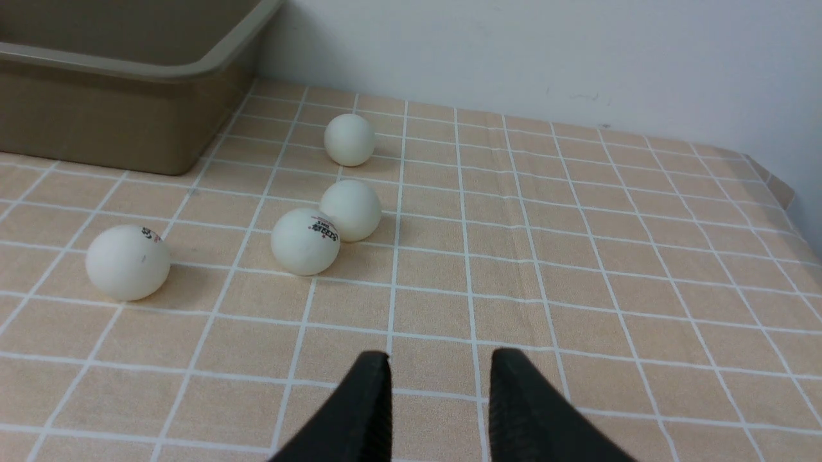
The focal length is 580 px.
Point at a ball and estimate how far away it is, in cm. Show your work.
Location: (126, 255)
Endpoints: (106, 294), (149, 230)
Size in the image = √((149 − 106)² + (294 − 230)²) = 77 px
Real size ≈ 3.9 cm
Depth = focal length × real size / size in the image = 580 × 3.9 / 77 = 29.4 cm
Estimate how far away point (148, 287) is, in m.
0.308
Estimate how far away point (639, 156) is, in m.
0.554
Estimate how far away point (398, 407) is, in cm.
28.9
